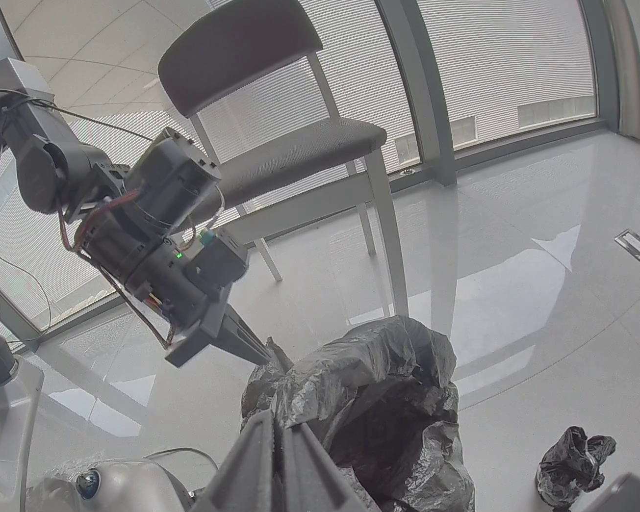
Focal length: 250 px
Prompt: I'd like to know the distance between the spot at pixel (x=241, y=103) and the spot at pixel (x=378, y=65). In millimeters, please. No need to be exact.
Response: 575 millimetres

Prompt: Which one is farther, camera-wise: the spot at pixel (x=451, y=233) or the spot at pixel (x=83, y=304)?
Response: The spot at pixel (x=83, y=304)

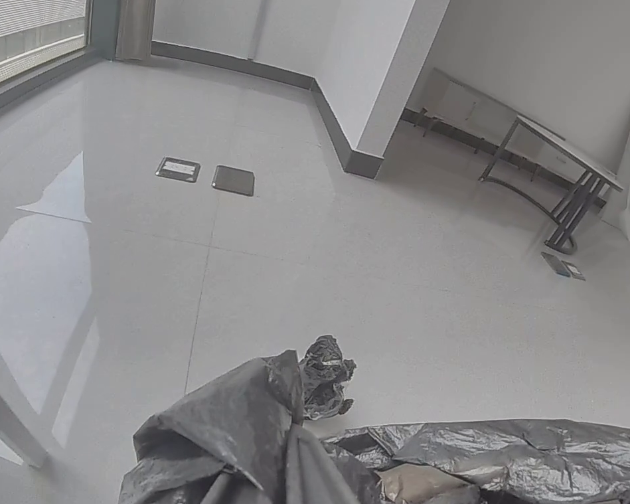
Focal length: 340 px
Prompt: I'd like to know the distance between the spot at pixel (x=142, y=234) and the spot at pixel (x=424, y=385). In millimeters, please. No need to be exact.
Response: 683 millimetres

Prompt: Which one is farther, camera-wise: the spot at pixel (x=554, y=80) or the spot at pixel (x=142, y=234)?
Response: The spot at pixel (x=554, y=80)

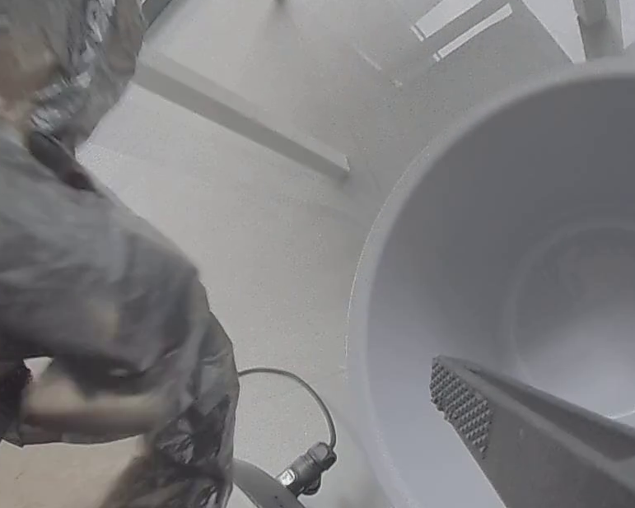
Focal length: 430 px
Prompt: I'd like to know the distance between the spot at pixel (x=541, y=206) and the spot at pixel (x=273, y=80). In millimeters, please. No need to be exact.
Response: 461 millimetres

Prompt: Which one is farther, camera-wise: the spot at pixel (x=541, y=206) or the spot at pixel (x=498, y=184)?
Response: The spot at pixel (x=541, y=206)

